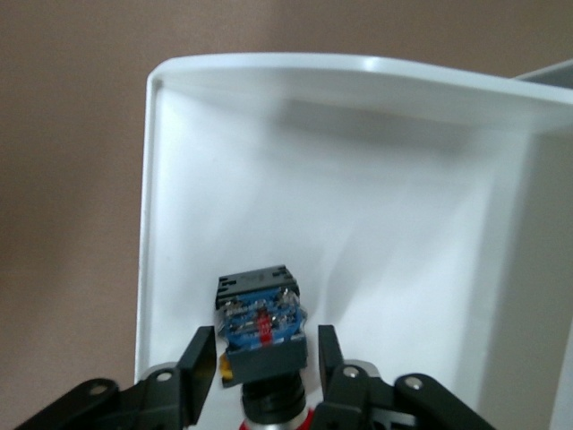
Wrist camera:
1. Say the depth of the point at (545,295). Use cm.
17.7
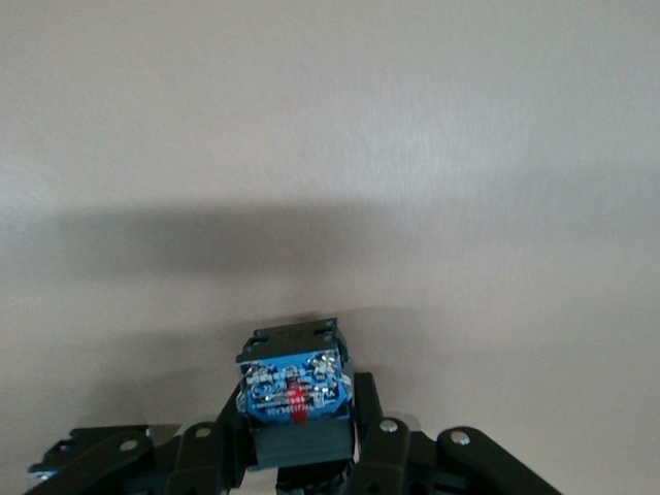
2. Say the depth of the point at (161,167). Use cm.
16.2
